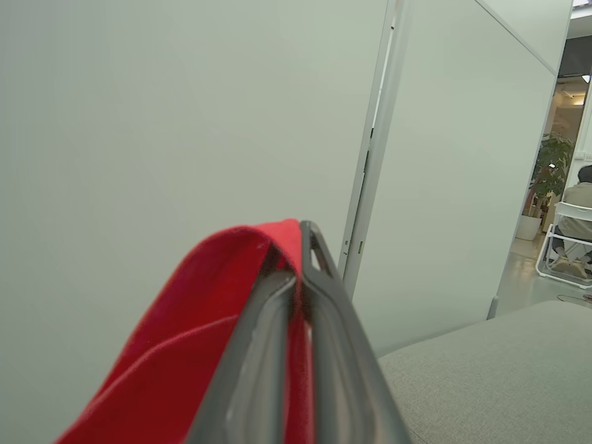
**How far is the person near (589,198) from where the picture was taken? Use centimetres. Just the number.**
282.8

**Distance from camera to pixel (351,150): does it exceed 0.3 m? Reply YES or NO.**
YES.

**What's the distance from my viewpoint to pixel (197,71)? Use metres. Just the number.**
0.490

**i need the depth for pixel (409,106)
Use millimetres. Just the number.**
808

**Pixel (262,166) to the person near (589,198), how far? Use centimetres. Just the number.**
357.0

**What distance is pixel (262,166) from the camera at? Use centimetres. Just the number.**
61.0

